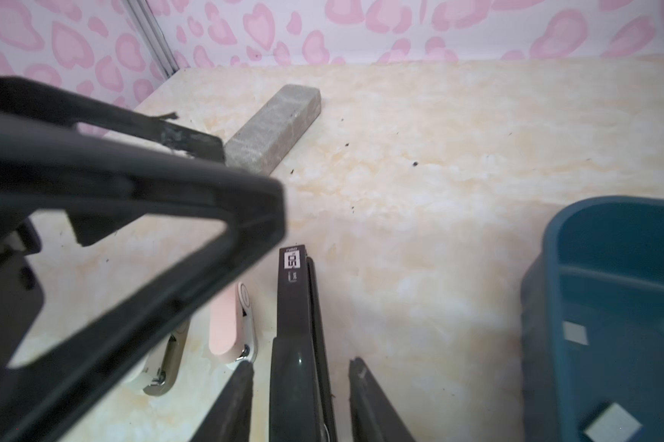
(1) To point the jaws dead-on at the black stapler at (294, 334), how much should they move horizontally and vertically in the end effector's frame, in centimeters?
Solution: left: 0.2 / down: 4.5
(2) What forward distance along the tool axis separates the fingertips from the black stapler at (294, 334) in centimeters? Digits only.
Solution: 5.7
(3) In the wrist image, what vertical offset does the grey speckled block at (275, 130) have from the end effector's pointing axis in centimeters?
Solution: up: 4.5
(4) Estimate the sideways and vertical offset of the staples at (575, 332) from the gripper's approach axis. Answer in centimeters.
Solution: right: 18.8 / down: 4.9
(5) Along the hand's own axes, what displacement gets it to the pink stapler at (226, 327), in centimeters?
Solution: left: 5.2 / down: 6.1 / forward: 7.9
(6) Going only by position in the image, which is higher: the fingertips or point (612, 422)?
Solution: the fingertips
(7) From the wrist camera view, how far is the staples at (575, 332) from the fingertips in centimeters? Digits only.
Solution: 20.3
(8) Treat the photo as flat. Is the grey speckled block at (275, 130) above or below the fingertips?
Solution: above
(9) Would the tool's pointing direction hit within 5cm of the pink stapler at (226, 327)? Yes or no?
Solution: no
